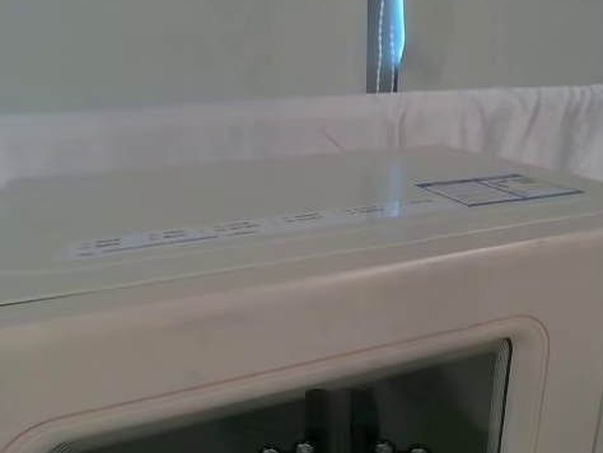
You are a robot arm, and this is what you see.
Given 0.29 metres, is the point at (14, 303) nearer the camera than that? yes
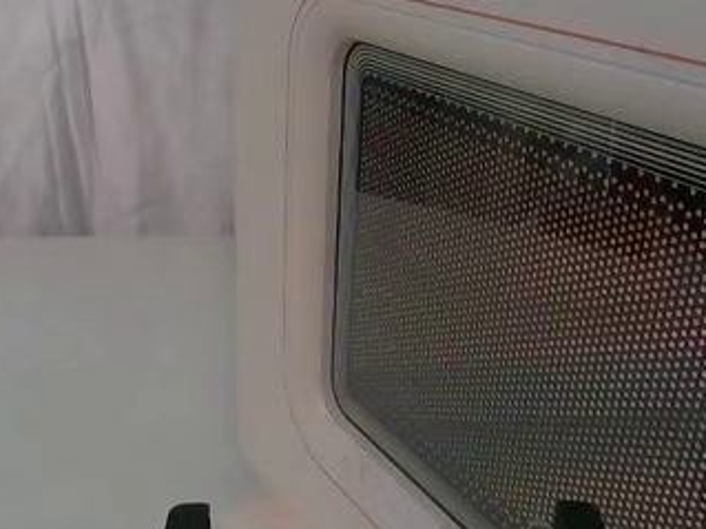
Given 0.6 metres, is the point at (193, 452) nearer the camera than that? yes
